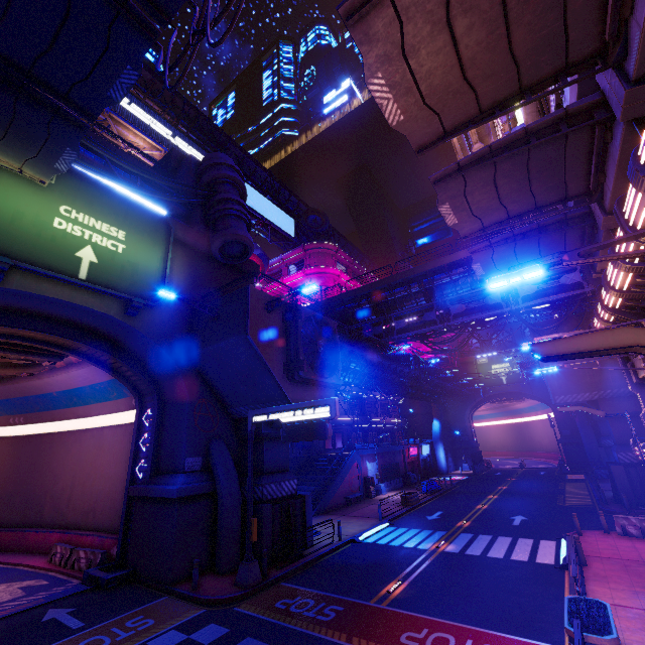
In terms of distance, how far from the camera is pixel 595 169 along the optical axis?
30.4 ft

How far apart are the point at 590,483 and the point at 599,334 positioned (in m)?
43.1

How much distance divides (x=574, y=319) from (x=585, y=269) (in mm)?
12424

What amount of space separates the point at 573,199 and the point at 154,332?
1894 centimetres

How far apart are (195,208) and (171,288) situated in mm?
6166

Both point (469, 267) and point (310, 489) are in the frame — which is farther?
point (310, 489)

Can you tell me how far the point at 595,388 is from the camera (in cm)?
2491

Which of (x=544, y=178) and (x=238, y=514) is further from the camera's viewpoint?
(x=238, y=514)

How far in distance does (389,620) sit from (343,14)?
53.6ft

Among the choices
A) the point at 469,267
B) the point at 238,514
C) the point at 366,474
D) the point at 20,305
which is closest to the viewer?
the point at 20,305

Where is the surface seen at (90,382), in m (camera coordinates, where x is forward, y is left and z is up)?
(21.81, 15.71, -4.06)

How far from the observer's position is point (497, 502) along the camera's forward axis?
28.0m

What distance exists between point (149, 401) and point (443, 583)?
17.8 m

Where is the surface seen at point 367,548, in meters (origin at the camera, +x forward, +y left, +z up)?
(18.09, -2.52, -12.69)

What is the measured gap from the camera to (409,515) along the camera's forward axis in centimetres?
2531

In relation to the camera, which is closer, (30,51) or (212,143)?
(30,51)

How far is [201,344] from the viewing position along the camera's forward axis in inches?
701

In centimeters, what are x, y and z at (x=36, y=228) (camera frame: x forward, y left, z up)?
(1340, 1187, 391)

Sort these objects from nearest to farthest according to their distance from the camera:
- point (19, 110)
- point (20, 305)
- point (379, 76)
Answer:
point (379, 76)
point (19, 110)
point (20, 305)

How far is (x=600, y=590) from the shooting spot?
37.5ft

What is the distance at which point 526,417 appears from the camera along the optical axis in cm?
7256

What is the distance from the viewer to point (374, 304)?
101 feet

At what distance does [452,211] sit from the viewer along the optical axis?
1105 centimetres
